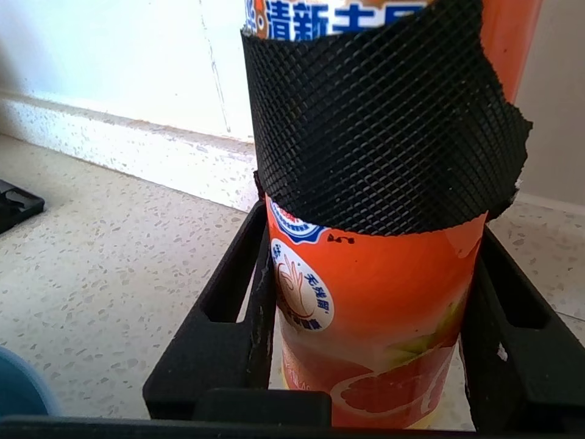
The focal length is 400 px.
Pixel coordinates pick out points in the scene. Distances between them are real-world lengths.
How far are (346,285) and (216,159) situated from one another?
0.602 ft

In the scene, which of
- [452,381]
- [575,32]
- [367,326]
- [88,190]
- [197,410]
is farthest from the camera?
[88,190]

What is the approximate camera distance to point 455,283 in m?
0.085

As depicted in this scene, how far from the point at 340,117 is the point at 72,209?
27.4cm

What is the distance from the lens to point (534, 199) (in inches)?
6.13

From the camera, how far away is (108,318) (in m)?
0.197

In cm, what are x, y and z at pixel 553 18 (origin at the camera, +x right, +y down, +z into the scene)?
(8.4, -6.5, 12.1)

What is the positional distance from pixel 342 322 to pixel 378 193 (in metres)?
0.034

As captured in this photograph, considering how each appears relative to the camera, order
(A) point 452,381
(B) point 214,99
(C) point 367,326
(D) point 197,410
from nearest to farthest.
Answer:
1. (D) point 197,410
2. (C) point 367,326
3. (A) point 452,381
4. (B) point 214,99

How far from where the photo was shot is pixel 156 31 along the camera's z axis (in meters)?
0.239

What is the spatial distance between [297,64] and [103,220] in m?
0.241

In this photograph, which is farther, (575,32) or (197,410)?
(575,32)

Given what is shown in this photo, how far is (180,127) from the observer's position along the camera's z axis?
0.273 meters

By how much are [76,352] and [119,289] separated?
3.9 centimetres

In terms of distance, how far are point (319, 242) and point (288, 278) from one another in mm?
17

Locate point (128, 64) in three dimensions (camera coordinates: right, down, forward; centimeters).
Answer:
(-10.8, -10.2, 27.2)

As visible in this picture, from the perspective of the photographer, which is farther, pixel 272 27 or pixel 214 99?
pixel 214 99

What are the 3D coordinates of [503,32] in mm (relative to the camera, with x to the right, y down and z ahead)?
(33, -29, 59)

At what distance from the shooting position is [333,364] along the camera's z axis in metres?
0.098

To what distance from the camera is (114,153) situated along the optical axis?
0.319 meters

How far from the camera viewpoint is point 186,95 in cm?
25.3

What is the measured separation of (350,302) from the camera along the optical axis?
0.085m
